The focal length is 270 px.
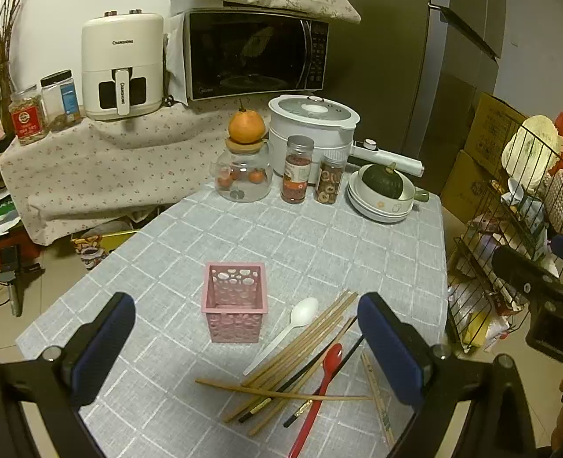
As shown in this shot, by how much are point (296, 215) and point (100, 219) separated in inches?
21.93

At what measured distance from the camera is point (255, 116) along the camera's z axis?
52.7cm

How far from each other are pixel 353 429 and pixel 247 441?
0.459ft

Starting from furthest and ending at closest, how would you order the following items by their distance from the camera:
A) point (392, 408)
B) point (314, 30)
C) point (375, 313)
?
point (314, 30)
point (392, 408)
point (375, 313)

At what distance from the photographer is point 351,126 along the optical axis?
577mm

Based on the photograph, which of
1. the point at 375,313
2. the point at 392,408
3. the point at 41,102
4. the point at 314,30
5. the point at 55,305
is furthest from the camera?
the point at 314,30

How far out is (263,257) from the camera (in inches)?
19.48

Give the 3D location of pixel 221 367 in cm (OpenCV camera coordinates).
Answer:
(-7.7, 19.2, 33.3)

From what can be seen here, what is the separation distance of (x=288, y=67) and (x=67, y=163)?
2.243 feet

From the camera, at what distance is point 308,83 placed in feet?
2.541

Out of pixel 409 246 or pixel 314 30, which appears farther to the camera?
pixel 314 30

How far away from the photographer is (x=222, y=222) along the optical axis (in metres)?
0.550

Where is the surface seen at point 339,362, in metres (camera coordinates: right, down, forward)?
(0.090, 0.194, 0.357)

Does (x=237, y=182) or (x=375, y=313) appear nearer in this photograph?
(x=375, y=313)

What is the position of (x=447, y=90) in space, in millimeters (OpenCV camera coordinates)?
(567, -442, 686)

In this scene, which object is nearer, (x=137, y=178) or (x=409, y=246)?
(x=409, y=246)

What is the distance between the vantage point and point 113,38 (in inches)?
17.07

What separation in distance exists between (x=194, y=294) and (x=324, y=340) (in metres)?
0.219

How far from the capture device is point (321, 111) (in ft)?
2.054

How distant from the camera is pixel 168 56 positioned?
1.957ft

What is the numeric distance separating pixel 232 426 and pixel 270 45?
32.76 inches

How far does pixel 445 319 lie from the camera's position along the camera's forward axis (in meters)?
0.428

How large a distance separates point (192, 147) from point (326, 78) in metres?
0.629
